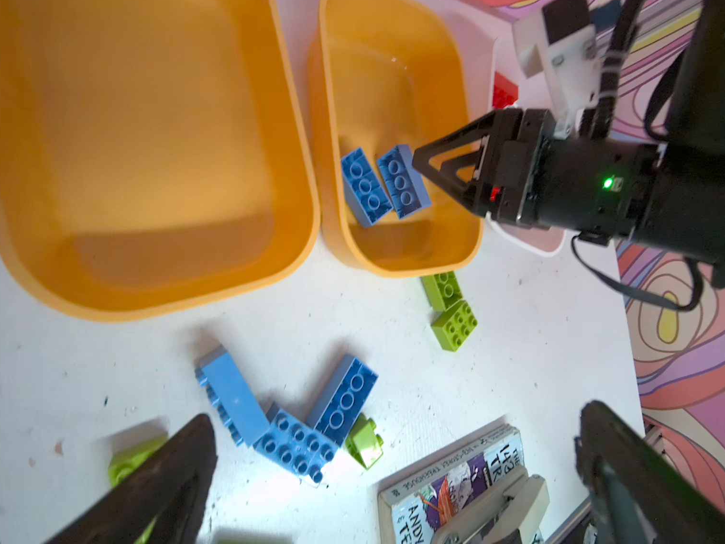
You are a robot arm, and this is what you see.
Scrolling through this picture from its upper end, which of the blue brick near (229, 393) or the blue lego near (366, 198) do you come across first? the blue lego
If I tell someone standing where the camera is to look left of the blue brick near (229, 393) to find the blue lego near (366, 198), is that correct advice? no
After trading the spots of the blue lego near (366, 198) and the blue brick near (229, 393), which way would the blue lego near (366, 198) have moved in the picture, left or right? left
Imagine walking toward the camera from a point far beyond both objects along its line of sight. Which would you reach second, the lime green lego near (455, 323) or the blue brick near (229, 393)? the blue brick
